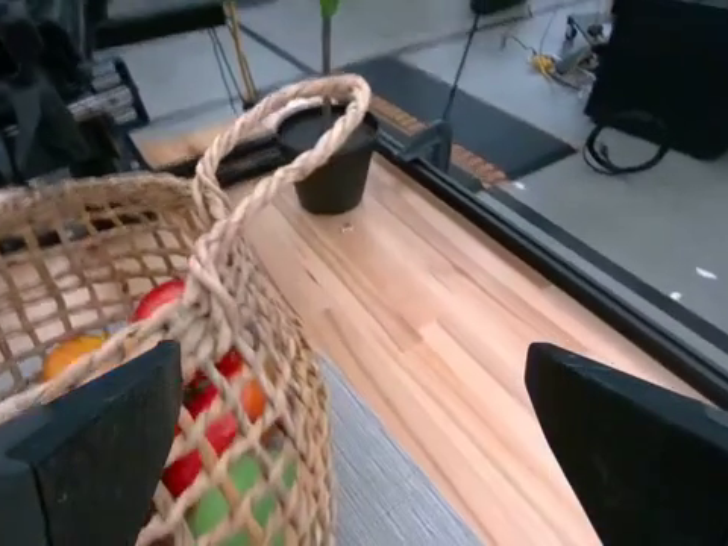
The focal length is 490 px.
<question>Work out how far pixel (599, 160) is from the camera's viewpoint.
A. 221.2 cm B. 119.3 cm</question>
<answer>A</answer>
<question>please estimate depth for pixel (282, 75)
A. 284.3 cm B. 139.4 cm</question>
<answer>A</answer>
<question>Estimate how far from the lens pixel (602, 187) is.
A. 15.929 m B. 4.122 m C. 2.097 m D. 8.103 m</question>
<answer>C</answer>
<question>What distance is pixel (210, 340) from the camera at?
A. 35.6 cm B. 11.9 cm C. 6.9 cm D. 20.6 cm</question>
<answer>D</answer>
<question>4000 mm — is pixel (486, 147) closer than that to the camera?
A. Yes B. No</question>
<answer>A</answer>
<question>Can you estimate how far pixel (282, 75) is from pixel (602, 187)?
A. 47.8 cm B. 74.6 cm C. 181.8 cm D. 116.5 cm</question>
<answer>C</answer>
